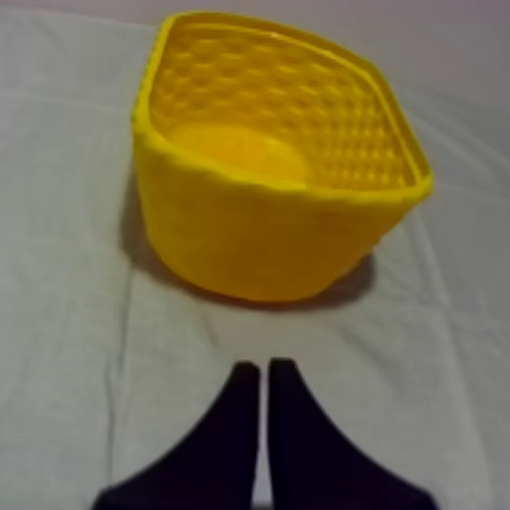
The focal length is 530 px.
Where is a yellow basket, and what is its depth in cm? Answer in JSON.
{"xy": [303, 209], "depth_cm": 26.2}
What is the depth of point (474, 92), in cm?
66.2
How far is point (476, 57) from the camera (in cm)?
62.8
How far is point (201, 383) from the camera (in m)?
0.288
